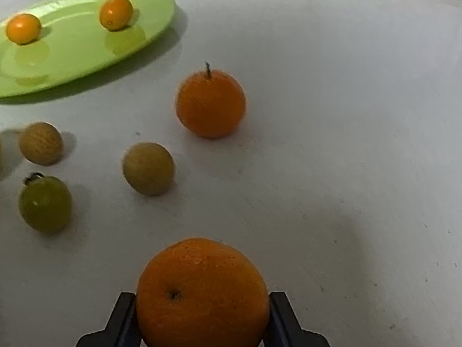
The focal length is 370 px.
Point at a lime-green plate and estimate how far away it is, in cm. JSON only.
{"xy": [74, 47], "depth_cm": 31.1}
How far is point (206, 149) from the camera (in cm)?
21.8
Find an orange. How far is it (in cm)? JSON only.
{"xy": [201, 294], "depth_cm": 9.9}
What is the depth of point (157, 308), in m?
0.101
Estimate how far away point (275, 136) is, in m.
0.222
